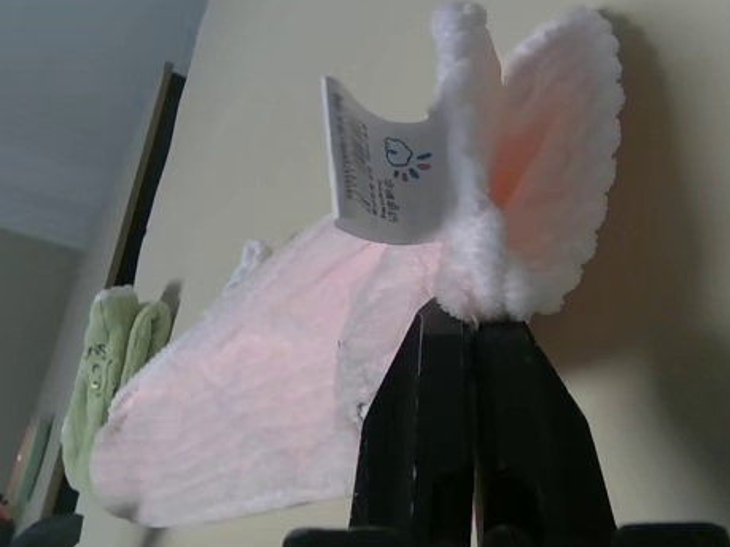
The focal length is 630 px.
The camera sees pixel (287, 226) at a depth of 14.0 in.
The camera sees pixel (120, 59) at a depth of 58.1 in.
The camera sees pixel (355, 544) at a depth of 2.5 in.
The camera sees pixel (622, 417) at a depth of 4.8 in.
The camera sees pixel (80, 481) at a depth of 21.5 in.
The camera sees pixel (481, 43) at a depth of 5.1 in.
